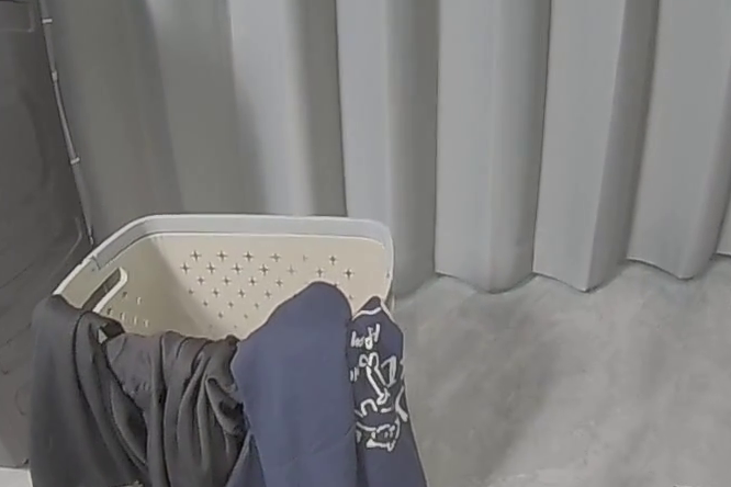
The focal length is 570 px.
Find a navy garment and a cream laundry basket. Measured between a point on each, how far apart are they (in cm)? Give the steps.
Navy garment: at (328, 475), depth ≈ 52.3 cm
Cream laundry basket: at (204, 276), depth ≈ 79.3 cm
Offset in the image plane ≈ 26.2 cm
Depth offset = 79.3 − 52.3 = 27.0 cm
Total distance = √(offset in the image plane² + depth offset²) = √(26.2² + 27.0²) = 37.6 cm
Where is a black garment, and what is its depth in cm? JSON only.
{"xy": [145, 411], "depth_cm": 55.0}
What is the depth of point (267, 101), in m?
1.04
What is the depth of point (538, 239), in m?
1.19
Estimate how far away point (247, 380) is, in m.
0.50
